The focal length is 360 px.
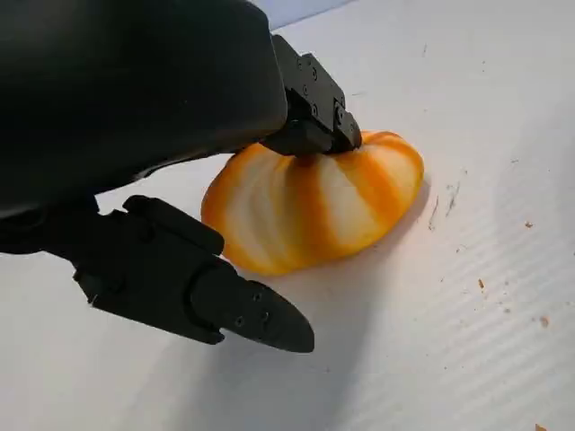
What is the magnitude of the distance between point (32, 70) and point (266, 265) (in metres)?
0.12

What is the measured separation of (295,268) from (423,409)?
0.249ft

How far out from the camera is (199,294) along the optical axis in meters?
0.09

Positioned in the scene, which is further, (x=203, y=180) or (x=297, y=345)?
(x=203, y=180)

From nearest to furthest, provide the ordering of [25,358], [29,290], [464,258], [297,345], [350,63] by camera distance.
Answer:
[297,345], [464,258], [25,358], [29,290], [350,63]

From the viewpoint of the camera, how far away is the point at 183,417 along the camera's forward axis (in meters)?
0.14

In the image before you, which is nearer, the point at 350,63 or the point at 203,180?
the point at 203,180

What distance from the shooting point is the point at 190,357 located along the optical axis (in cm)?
16.2

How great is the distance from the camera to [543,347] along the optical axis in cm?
10.8

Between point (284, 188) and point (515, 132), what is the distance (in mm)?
122

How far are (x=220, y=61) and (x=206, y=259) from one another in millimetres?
50

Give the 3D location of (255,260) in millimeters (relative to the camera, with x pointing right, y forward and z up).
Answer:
(-16, 159, -20)

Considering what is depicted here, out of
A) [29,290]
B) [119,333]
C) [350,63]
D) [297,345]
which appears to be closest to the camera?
[297,345]

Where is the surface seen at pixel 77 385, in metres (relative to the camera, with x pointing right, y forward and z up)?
(-0.111, 0.180, -0.087)

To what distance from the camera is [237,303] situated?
0.10m

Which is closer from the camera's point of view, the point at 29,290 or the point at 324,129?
the point at 324,129

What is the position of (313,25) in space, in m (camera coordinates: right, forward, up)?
(0.026, 0.449, 0.245)

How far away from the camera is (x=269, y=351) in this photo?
0.484ft

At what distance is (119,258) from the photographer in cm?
8.1

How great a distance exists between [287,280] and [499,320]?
3.51 inches

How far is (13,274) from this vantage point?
1.024ft

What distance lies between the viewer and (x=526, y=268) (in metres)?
0.13
